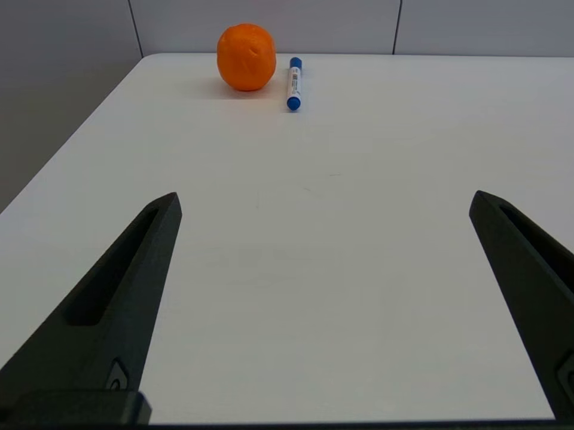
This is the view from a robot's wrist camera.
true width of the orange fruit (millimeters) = 69
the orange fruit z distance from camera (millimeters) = 455
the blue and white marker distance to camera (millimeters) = 446
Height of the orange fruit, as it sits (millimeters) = 70
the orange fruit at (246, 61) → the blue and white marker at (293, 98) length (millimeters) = 74
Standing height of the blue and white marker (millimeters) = 17
